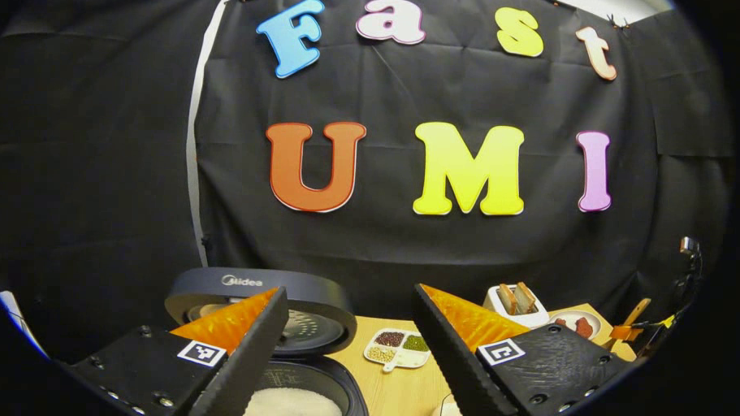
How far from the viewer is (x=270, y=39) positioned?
68.2cm

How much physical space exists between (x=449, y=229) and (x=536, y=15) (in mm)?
957

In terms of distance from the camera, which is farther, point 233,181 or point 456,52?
point 233,181

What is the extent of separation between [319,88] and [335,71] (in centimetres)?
8.1

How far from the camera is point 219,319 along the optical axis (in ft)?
0.323

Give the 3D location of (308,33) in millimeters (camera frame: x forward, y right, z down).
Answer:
(676, -208, -669)

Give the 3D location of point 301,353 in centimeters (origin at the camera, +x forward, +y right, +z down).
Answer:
(33.2, -10.0, 26.0)

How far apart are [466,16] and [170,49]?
3.361ft

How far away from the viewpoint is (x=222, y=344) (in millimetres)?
78

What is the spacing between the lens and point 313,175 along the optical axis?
0.773 meters

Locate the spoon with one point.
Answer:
[636,313]

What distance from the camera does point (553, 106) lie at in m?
0.608

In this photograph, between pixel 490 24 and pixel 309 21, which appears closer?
pixel 490 24

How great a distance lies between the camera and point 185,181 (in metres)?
0.716

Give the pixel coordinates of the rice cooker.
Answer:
(318, 384)

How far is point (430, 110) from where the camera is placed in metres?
0.707

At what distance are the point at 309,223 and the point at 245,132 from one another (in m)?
0.404

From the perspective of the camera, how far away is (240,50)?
0.694 metres
